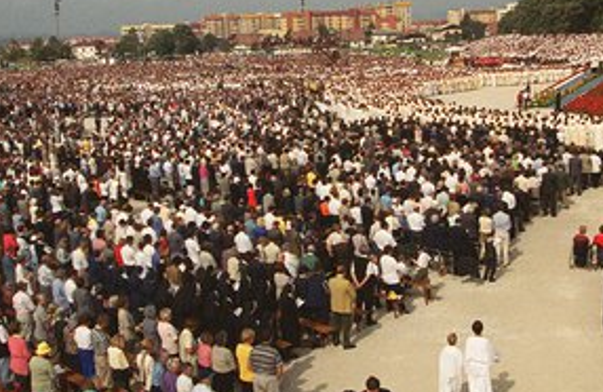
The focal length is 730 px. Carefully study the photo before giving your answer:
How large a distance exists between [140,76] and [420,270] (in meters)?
51.8

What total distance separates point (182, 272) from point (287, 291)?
61.5 inches

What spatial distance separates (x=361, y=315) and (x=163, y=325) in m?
3.43

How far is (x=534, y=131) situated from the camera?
19632mm

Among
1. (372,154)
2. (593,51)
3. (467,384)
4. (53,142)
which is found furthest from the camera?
(593,51)

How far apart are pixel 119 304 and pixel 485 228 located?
6.04 meters

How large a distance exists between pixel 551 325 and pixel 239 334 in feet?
14.2

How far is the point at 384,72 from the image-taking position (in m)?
51.5

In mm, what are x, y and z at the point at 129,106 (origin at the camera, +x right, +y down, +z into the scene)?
(-8593, -4541, 36766)

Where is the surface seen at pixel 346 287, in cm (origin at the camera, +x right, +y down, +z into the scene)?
(61, 120, 969)

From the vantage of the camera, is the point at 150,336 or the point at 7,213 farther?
the point at 7,213

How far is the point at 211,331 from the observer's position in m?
8.85

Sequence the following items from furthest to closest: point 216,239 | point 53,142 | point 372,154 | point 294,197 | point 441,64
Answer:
point 441,64 > point 53,142 > point 372,154 > point 294,197 > point 216,239

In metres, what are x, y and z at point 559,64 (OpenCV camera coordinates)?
(19.11, -9.75, 52.51)

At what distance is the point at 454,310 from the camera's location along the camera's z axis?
1091 centimetres

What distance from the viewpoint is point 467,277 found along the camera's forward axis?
12.2 m

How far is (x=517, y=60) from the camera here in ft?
193

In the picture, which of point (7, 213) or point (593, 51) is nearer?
point (7, 213)

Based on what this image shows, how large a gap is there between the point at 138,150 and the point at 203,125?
532 centimetres

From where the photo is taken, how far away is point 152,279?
10542mm

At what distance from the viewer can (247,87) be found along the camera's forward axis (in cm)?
4473

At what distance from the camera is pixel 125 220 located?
13434 mm

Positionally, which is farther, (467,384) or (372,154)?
(372,154)
